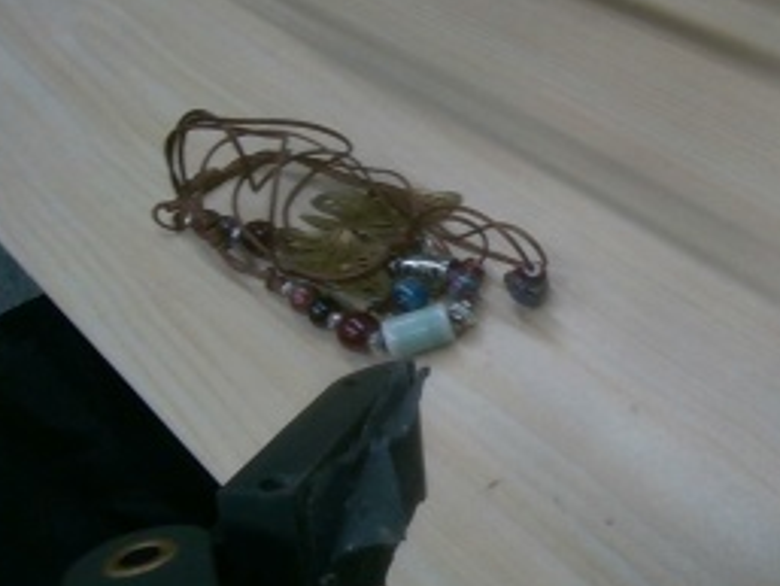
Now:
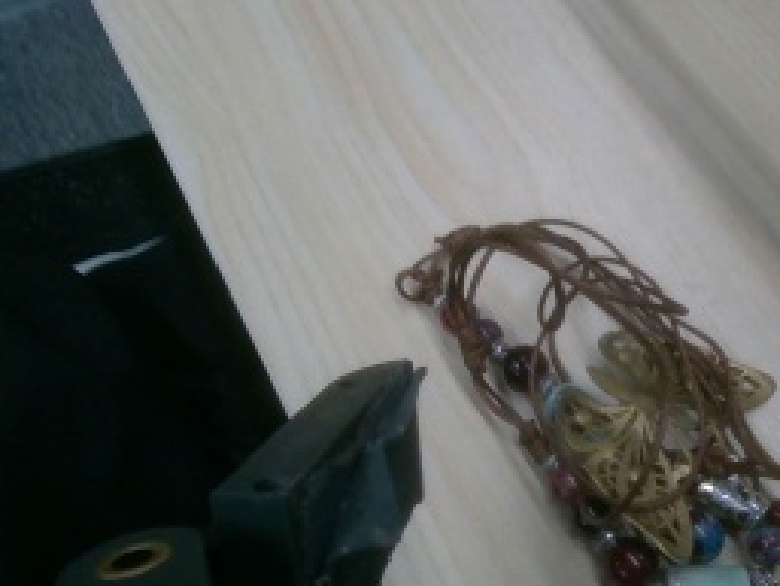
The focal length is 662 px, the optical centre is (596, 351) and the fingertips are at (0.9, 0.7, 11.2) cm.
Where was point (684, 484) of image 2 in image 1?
[384, 262]
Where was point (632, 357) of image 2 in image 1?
[341, 207]
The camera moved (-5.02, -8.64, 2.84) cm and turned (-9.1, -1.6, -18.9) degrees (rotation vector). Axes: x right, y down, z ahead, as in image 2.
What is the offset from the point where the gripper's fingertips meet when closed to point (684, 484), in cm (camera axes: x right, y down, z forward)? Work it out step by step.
Match in image 1: (384, 262)
Lens distortion: small
Without the rotation = (384, 262) rotated by (9.1, 1.6, 18.9) degrees = (454, 90)
Shift in y = 90 - 484 = -394 px
Pixels from centre = 90 - 351 = -261 px
Depth = (focal length * move down - pixels from centre * move ahead) / shift = (662 * (-8.64) - (-261) * 2.84) / (-394) = (-5719.68 - (-741.24)) / (-394) = -4978.44 / (-394) = 12.6 cm
Right of the camera = (x - centre x) * depth / focal length = (684 - 596) * 12.6 / 662 = 1.7 cm
Down from the camera = (y - centre y) * depth / focal length = (484 - 351) * 12.6 / 662 = 2.5 cm
From the fingertips = (right, down, depth) - fingertips = (1.7, 2.5, 12.6) - (0.9, 0.7, 11.2) = (0.8, 1.8, 1.4) cm
Is that point where the fingertips would close? no
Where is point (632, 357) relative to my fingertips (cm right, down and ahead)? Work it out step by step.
Match in image 1: (341, 207)
Lens distortion: small
Without the rotation = (341, 207) rotated by (9.1, 1.6, 18.9) degrees = (428, 18)
Shift in y = 18 - 357 = -339 px
Pixels from centre = 18 - 351 = -333 px
Depth = (focal length * move down - pixels from centre * move ahead) / shift = (662 * (-8.64) - (-333) * 2.84) / (-339) = (-5719.68 - (-945.72)) / (-339) = -4773.96 / (-339) = 14.1 cm
Right of the camera = (x - centre x) * depth / focal length = (632 - 596) * 14.1 / 662 = 0.8 cm
Down from the camera = (y - centre y) * depth / focal length = (357 - 351) * 14.1 / 662 = 0.1 cm
From the fingertips = (right, down, depth) - fingertips = (0.8, 0.1, 14.1) - (0.9, 0.7, 11.2) = (-0.1, -0.6, 2.9) cm
Is that point where the fingertips would close? no
